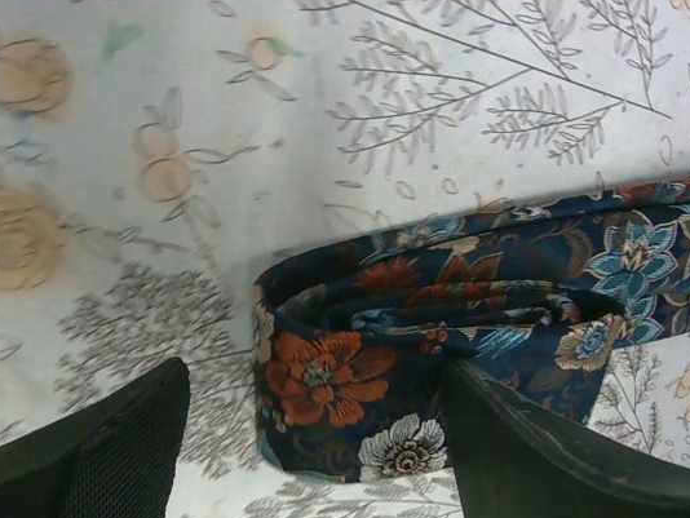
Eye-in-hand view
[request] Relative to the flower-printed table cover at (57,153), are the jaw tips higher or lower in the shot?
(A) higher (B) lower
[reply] (B)
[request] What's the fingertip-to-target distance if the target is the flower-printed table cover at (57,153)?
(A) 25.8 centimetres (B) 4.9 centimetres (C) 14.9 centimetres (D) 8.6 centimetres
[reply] (D)
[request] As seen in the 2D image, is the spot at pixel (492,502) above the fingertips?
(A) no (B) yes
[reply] (A)
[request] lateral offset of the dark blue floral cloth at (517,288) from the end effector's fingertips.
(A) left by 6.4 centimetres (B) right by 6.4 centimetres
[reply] (B)
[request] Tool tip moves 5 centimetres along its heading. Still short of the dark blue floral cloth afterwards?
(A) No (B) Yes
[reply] (A)
